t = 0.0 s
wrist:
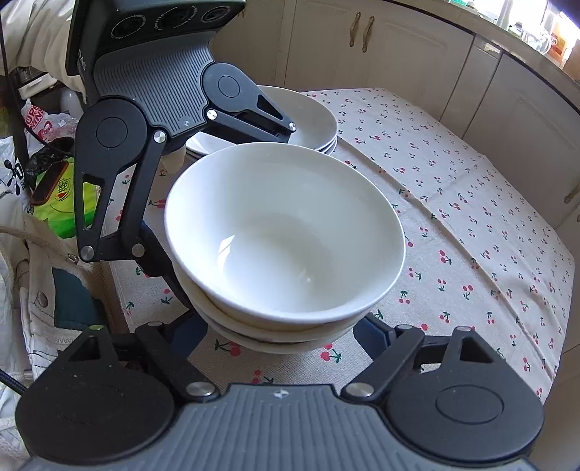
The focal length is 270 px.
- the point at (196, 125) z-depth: 140mm.
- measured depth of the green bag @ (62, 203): 483mm.
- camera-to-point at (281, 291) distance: 134mm.
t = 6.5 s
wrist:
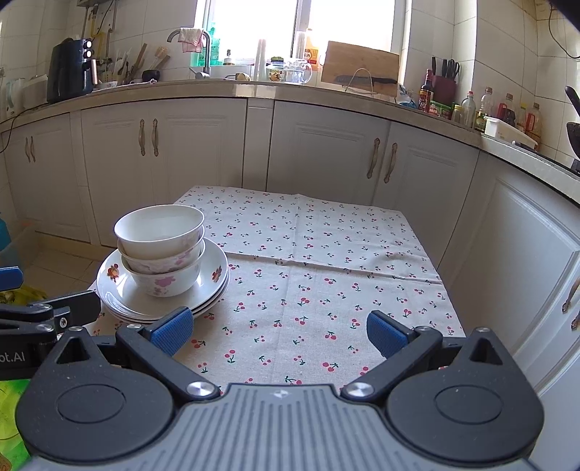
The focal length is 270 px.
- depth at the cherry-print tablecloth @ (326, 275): 411mm.
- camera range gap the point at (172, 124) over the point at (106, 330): 540mm.
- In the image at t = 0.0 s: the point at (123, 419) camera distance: 40mm.
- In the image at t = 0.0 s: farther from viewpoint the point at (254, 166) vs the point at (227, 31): The point at (227, 31).
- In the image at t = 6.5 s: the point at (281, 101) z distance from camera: 751mm.
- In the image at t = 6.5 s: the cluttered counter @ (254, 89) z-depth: 702mm.
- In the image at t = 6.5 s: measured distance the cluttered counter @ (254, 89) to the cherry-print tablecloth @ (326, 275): 612mm.
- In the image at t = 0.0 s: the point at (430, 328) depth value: 184mm.
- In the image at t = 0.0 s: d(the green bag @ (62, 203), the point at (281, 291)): 647mm.
